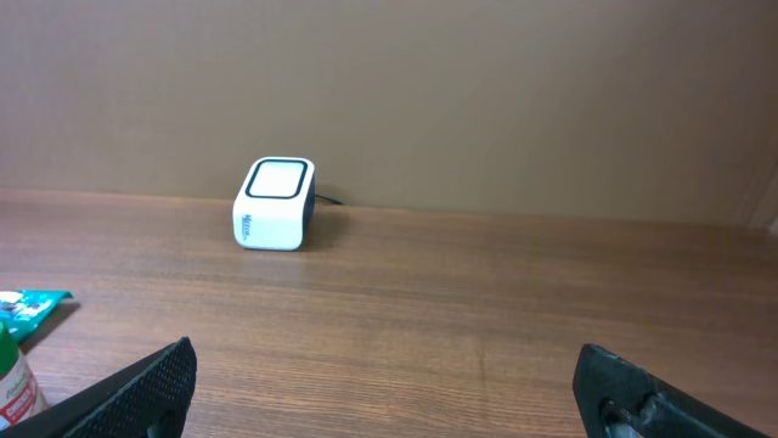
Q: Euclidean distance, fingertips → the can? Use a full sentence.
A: From the fingertips, the distance to the can comes to 282 mm.
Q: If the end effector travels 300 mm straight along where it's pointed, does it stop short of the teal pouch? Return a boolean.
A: False
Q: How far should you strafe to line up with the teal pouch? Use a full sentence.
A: Compared with the fingertips, the teal pouch sits off to the side by 339 mm to the left.
